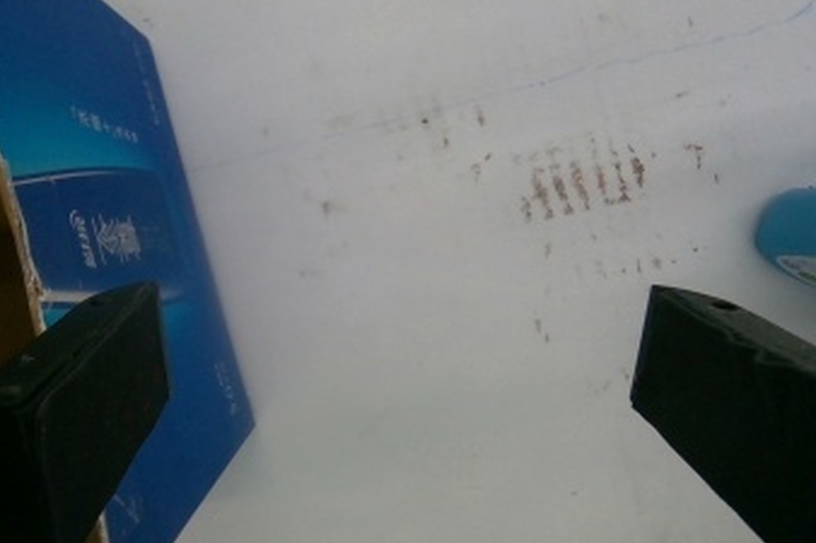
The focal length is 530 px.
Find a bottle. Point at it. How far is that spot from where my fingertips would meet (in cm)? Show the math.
Where the fingertips would meet: pixel (390, 303), depth ≈ 11.4 cm
Bottle: pixel (812, 232), depth ≈ 25.7 cm
Forward = object depth − fingertip depth = 25.7 − 11.4 = 14.3 cm
Right of the fingertips ≈ 22.1 cm
Down from the fingertips ≈ -2.5 cm
Straight-line distance = √(forward² + right² + down²) = √(14.3² + 22.1² + (-2.5)²) = 26.4 cm
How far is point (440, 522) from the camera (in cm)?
32.9
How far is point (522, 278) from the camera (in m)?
0.310
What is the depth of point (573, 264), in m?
0.307
